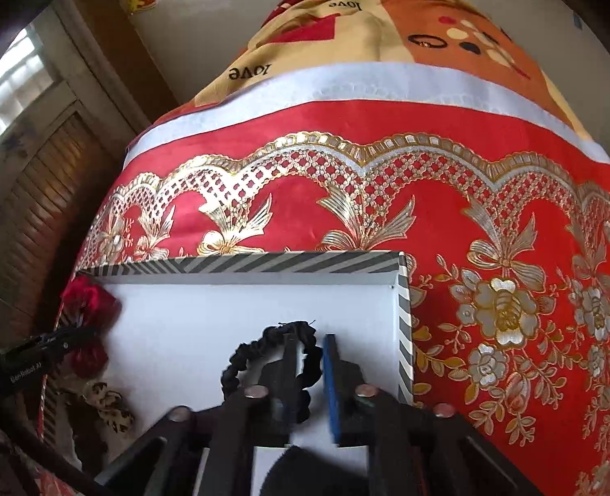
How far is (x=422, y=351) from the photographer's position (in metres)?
0.121

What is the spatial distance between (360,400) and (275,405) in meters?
0.028

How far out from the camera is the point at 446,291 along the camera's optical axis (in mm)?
137

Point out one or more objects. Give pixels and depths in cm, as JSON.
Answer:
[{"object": "scrunchie", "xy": [270, 348], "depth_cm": 13.8}]

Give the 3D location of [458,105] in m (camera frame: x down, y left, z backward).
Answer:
(-0.127, -0.130, -0.161)

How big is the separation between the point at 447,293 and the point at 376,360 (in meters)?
0.061

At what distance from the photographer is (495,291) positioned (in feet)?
0.414

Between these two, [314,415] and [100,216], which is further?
[100,216]

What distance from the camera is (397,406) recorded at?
64 mm

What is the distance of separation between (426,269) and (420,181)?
65 mm

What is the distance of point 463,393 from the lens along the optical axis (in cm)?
10.1

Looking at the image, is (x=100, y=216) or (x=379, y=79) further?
(x=100, y=216)

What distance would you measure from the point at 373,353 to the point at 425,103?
0.199 metres

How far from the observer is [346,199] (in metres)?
0.177

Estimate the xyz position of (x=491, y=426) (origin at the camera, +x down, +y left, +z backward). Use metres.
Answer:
(0.094, -0.105, -0.083)

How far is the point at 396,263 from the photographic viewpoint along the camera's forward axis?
12.5 cm

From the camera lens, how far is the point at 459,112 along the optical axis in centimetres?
16.3

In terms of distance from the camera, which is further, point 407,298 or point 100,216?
point 100,216
